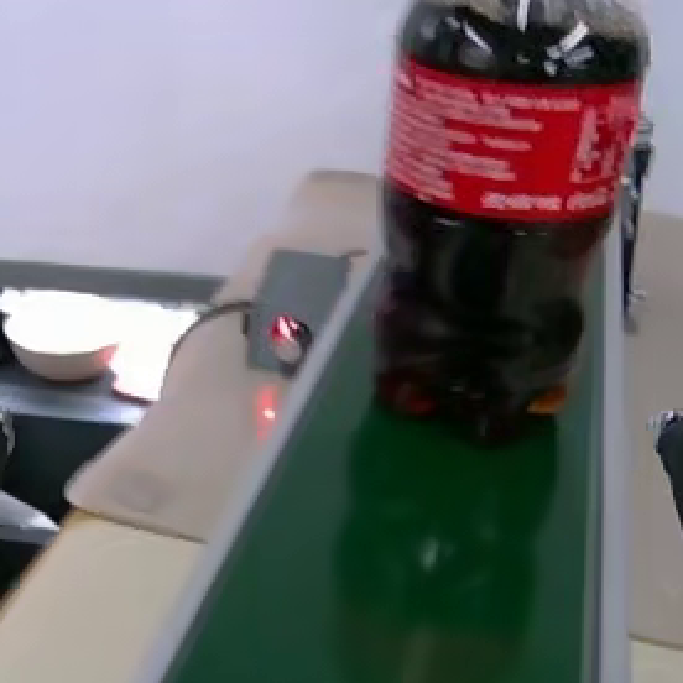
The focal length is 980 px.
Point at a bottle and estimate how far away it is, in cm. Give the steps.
Position in the image: (523, 45)
Edge pixels: (394, 100), (635, 130)
Size in the image = sqrt((635 - 394)**2 + (130 - 100)**2) = 243 px
Real size ~ 6.1 cm
Depth = focal length * real size / size in the image = 980 * 6.1 / 243 = 24.6 cm
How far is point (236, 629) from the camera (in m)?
0.204
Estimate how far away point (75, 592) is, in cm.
29.6
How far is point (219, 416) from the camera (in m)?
0.404
